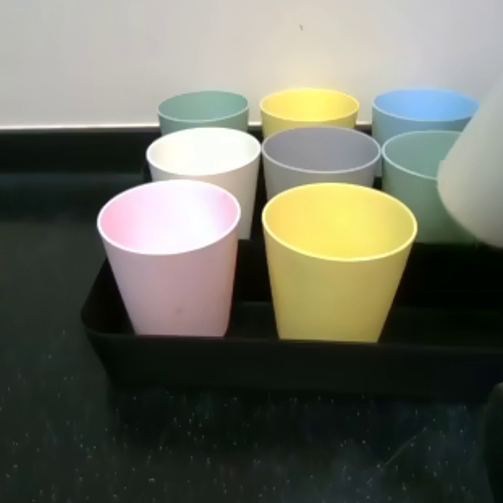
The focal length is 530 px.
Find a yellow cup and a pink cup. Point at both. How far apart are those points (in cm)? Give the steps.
Yellow cup: pixel (340, 228), depth ≈ 29.3 cm
Pink cup: pixel (169, 222), depth ≈ 30.0 cm
Offset in the image plane ≈ 9.6 cm
Depth offset = 30.0 - 29.3 = 0.7 cm
Total distance = sqrt(offset in the image plane^2 + depth offset^2) = sqrt(9.6^2 + 0.7^2) = 9.6 cm
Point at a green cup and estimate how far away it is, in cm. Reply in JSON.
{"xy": [416, 149], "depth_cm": 33.6}
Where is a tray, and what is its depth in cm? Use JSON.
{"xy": [492, 324], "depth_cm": 31.2}
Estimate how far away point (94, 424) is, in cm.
27.3
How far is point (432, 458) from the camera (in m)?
0.244
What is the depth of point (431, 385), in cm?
26.1
